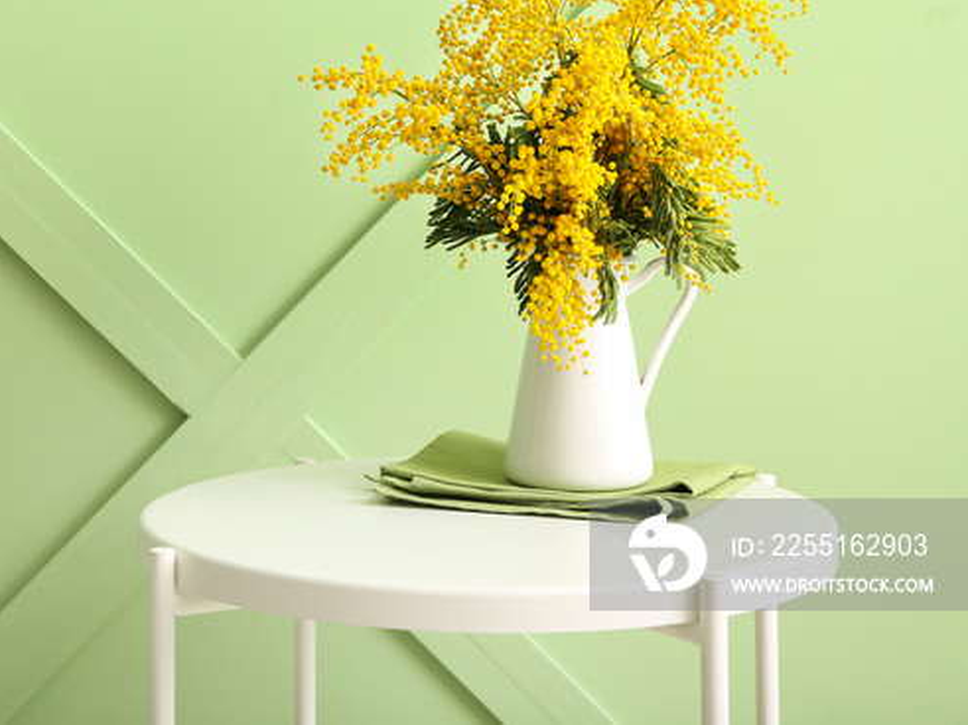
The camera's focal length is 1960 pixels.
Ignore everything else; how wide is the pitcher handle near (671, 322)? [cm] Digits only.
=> 4.3
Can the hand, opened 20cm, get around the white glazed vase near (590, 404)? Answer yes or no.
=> yes
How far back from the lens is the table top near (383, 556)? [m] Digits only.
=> 1.202
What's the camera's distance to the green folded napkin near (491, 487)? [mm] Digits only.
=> 1325
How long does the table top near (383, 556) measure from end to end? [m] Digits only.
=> 0.386
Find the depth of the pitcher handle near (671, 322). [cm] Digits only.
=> 135.5
